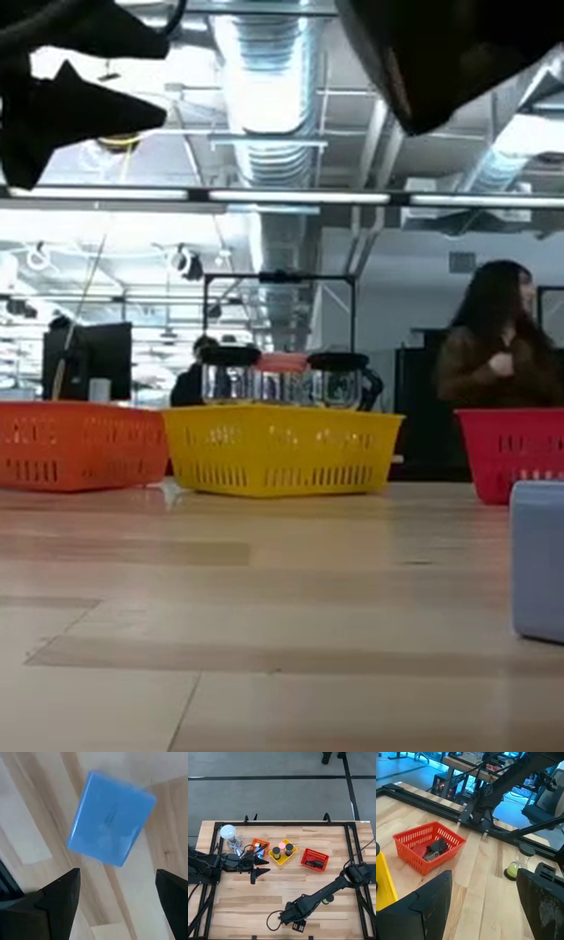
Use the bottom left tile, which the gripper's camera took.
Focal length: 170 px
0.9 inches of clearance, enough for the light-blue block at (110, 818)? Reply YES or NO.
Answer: NO.
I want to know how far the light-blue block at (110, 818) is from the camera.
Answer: Around 10.6 centimeters.
